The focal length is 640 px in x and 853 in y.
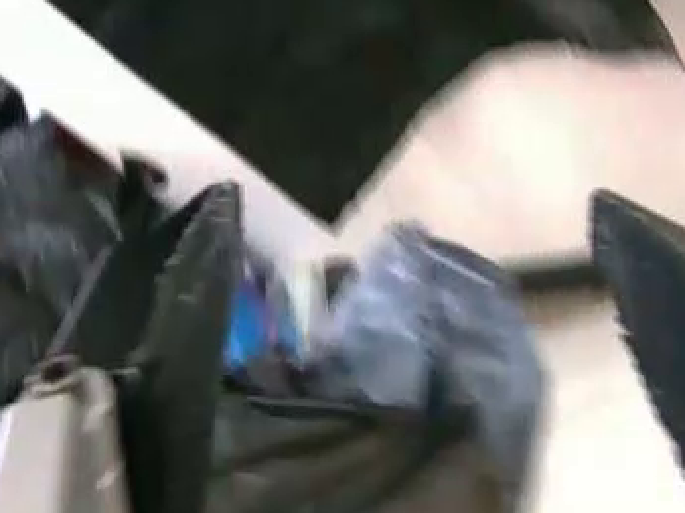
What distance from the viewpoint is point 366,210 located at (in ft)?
2.434

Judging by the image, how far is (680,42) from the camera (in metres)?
0.433

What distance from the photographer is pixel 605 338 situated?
68.6 cm

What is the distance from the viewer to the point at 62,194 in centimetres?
81.6
